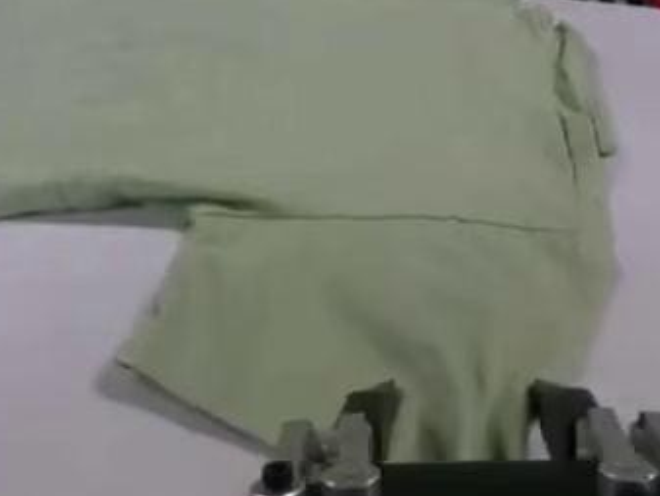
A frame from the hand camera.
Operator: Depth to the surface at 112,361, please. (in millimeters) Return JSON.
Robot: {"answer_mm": 261}
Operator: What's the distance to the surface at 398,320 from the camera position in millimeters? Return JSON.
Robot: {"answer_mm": 262}
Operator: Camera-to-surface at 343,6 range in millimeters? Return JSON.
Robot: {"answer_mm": 575}
